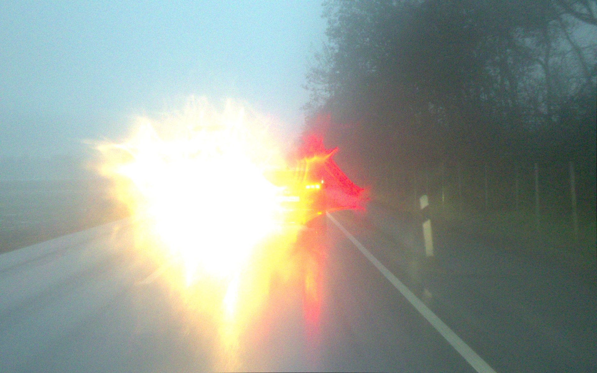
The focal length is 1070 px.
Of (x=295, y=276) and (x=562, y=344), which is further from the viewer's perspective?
(x=295, y=276)

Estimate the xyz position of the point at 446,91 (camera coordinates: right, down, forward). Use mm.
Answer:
(4802, -2908, 34108)

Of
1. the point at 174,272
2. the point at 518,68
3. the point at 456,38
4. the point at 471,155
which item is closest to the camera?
the point at 174,272

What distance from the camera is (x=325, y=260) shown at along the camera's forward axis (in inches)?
896

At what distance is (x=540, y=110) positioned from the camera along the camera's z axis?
100ft

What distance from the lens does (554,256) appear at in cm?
2034

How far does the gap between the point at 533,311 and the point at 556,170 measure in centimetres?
1521

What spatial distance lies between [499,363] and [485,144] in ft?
109

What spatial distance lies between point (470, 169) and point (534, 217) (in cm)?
1301

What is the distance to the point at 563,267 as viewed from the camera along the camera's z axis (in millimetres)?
18410

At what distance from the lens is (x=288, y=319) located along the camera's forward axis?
22758 millimetres

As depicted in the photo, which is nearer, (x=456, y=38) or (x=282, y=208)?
(x=282, y=208)

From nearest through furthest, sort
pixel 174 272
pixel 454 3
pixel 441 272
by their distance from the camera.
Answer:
pixel 174 272 < pixel 441 272 < pixel 454 3

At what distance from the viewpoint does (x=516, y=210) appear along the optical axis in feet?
112

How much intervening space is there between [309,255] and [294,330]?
1.59 m

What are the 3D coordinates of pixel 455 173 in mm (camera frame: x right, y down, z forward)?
(7207, -428, 48261)

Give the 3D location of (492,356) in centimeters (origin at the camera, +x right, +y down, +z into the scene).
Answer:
(155, 137, 846)

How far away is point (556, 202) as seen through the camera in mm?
26594

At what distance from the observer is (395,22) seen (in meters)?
36.2

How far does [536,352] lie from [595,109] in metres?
19.7

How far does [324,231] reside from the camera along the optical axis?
22778 mm

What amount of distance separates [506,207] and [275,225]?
620 inches

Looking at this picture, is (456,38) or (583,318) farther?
(456,38)
